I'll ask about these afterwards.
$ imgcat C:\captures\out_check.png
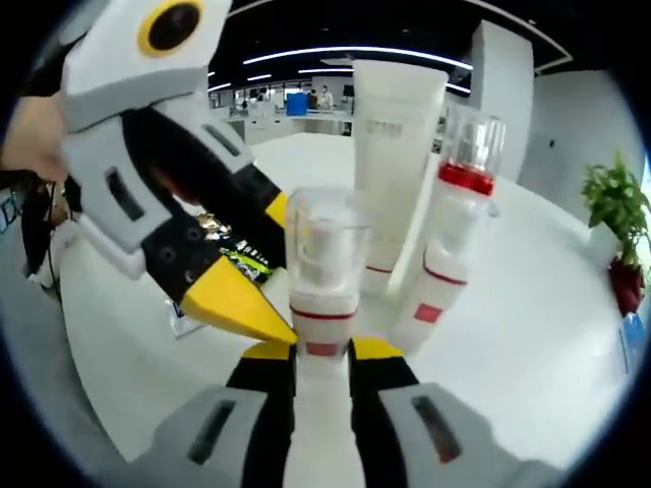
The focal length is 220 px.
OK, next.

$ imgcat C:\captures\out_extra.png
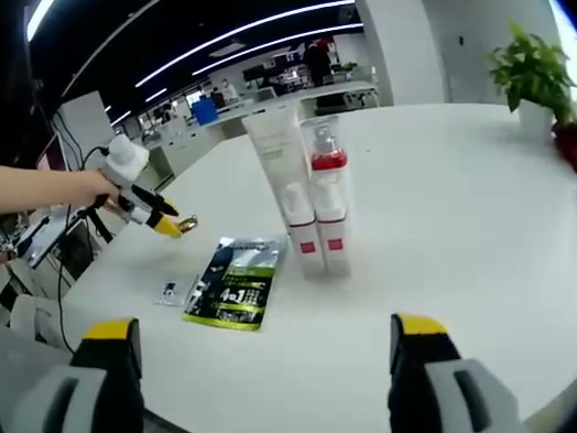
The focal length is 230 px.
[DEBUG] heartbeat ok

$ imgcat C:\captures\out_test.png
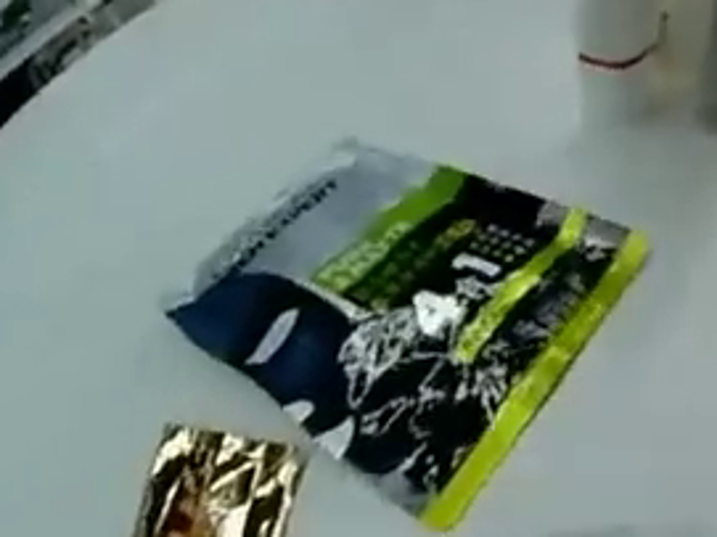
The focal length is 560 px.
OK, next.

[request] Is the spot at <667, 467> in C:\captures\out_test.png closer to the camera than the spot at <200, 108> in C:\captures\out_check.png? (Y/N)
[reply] N.
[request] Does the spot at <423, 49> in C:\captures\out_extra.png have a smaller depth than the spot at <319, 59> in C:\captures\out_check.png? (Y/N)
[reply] Y.
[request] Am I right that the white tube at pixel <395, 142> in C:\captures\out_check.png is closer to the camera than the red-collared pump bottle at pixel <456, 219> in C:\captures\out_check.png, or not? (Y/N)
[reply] N.
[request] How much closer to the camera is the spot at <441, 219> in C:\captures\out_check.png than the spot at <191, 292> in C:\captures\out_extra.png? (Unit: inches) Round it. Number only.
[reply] 8
